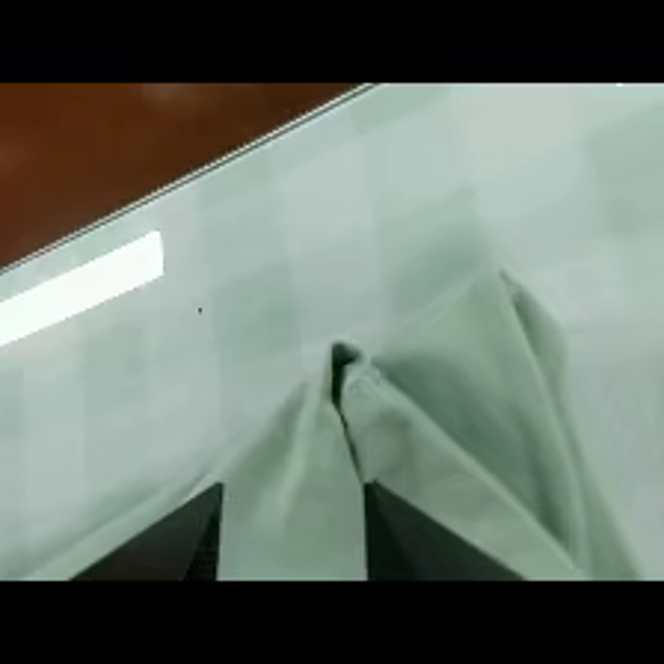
- What's the distance from my viewpoint to the point at (x=345, y=123)? Use a full sentence.
- The point at (x=345, y=123) sits 27.2 centimeters from the camera.
- What's the camera's distance to the point at (x=656, y=487)? Use a full sentence.
- Seen from the camera, the point at (x=656, y=487) lies at a depth of 20.0 centimeters.
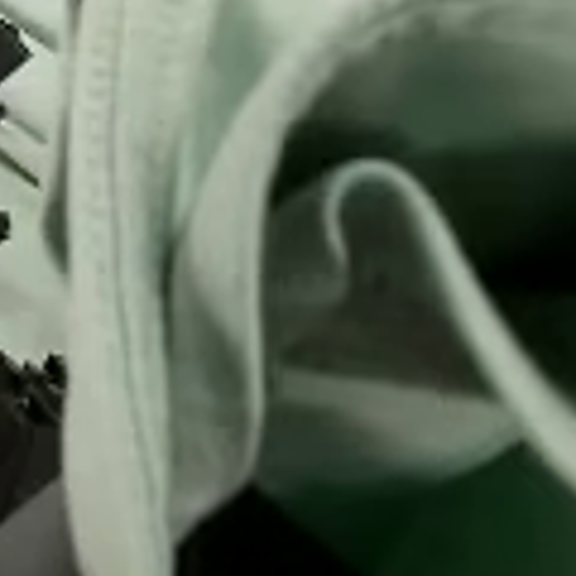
- What's the distance from my viewpoint to the point at (x=31, y=338)? Use a full sentence.
- The point at (x=31, y=338) sits 45.3 centimeters from the camera.
- What's the camera's distance to the point at (x=31, y=256)? Use a full sentence.
- Seen from the camera, the point at (x=31, y=256) lies at a depth of 46.3 centimeters.
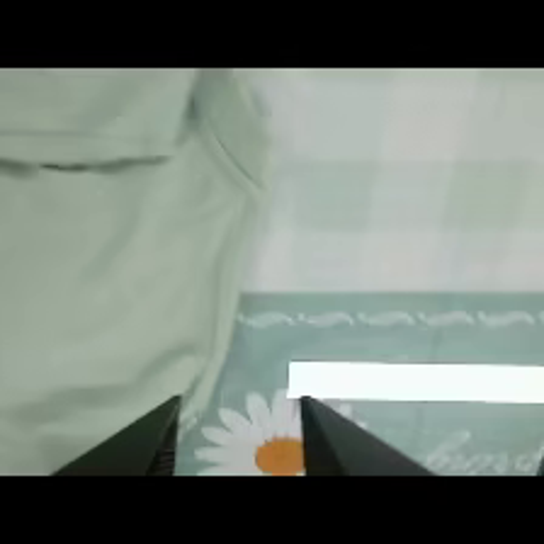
- What's the distance from my viewpoint to the point at (x=482, y=256)? Use a full sentence.
- The point at (x=482, y=256) sits 33.5 centimeters from the camera.
- What's the camera's distance to the point at (x=246, y=295)? Use a full sentence.
- Seen from the camera, the point at (x=246, y=295) lies at a depth of 33.9 centimeters.
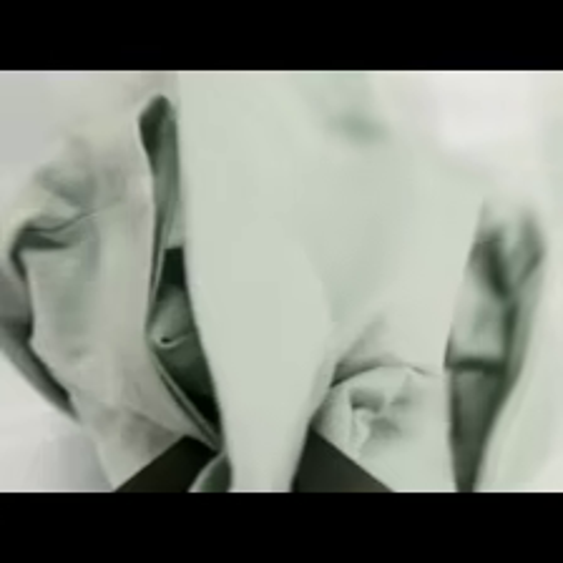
- What's the distance from my viewpoint to the point at (x=79, y=448)? Use a full sentence.
- The point at (x=79, y=448) sits 26.8 centimeters from the camera.
- What's the camera's distance to the point at (x=79, y=96)? Use a full sentence.
- Seen from the camera, the point at (x=79, y=96) lies at a depth of 27.0 centimeters.
